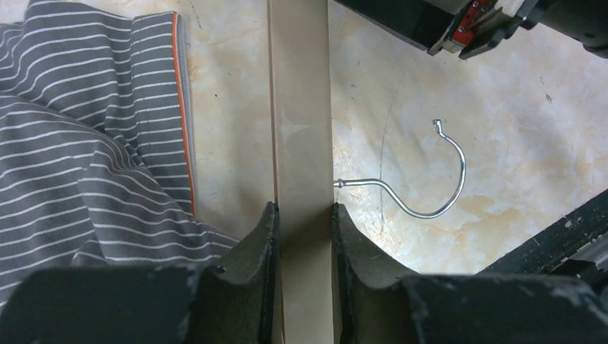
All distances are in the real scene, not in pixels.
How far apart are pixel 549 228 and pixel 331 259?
0.660ft

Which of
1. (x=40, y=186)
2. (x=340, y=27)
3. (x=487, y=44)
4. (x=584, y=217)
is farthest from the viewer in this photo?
(x=584, y=217)

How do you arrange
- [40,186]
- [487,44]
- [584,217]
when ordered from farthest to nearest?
1. [584,217]
2. [40,186]
3. [487,44]

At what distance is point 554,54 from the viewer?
244 millimetres

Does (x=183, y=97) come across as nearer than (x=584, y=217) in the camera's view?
Yes

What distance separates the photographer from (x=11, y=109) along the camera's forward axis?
0.561ft

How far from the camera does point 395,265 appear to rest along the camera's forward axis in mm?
78

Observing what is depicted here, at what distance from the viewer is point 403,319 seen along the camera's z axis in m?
0.046

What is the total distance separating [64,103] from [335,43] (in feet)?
0.557

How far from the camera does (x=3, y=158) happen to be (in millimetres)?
168

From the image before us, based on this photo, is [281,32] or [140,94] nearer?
[281,32]

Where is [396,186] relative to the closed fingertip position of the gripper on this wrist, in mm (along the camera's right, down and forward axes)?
(59, -9, 61)

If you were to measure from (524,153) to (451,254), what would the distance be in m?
0.098

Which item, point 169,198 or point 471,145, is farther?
point 471,145

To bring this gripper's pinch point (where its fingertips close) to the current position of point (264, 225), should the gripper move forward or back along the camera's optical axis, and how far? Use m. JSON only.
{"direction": "back", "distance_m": 0.036}

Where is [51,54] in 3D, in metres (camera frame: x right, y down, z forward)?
(-0.149, -0.068, 0.177)

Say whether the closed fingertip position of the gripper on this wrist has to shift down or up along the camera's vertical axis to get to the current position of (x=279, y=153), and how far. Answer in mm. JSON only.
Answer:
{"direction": "up", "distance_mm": 28}

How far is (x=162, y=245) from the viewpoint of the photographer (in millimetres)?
172

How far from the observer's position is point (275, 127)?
0.446ft

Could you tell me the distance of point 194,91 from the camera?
0.190 metres

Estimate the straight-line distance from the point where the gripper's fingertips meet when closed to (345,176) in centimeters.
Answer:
6.2

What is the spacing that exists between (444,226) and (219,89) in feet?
0.578

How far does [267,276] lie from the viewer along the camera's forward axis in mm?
78

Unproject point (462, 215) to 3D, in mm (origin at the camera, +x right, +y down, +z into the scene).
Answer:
(108, 31, 218)

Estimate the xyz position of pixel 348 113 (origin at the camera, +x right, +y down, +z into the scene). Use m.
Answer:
(0.026, -0.039, 0.208)

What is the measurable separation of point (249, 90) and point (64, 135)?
0.108 metres

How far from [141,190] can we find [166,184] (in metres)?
0.014
